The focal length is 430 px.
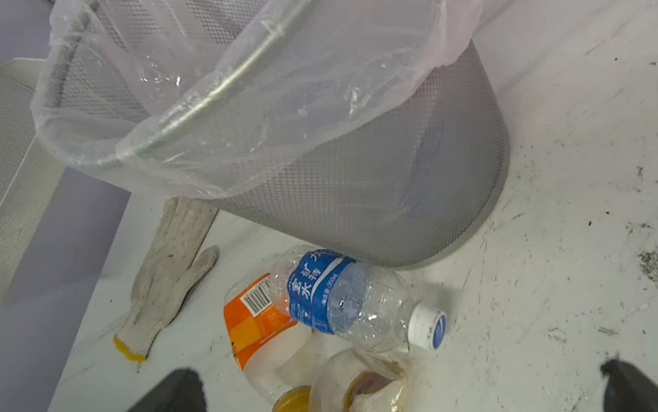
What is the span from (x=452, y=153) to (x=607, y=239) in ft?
0.47

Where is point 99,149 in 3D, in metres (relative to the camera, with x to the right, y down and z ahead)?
(-0.102, -0.026, 0.213)

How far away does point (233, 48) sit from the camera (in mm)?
171

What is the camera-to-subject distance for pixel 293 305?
40.9cm

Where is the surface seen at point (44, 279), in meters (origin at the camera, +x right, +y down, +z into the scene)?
(-0.414, 0.094, 0.737)

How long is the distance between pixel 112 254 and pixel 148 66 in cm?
49.7

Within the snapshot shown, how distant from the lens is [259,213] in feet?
0.93

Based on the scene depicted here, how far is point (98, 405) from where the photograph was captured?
25.08 inches

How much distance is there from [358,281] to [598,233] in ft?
0.65

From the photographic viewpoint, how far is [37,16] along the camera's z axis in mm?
751

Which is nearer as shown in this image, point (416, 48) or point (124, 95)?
point (416, 48)

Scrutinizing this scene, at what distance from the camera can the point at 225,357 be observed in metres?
0.52

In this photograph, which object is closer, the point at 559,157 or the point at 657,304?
the point at 657,304

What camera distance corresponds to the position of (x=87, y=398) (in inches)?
25.92

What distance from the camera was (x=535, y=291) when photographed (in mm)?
334

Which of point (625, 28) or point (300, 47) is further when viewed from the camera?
point (625, 28)

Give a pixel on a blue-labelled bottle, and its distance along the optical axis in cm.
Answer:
[354,302], 36.9 cm

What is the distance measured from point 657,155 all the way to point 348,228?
25.1 centimetres
